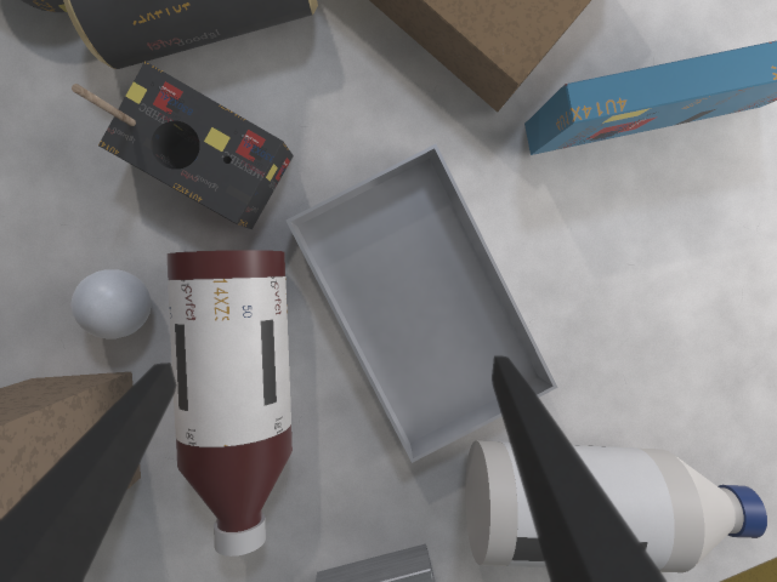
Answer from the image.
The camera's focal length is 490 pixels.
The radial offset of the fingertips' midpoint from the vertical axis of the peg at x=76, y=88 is 0.169 metres.
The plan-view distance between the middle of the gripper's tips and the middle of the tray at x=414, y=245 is 0.039 metres.
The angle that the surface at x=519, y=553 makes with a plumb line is 65°.
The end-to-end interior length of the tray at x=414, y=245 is 0.164 metres.
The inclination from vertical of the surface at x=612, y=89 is 90°.
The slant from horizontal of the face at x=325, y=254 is 0°.
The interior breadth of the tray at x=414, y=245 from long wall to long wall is 0.098 metres.
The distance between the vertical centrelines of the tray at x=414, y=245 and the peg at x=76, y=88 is 0.201 metres.
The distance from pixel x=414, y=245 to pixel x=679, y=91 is 0.169 metres.
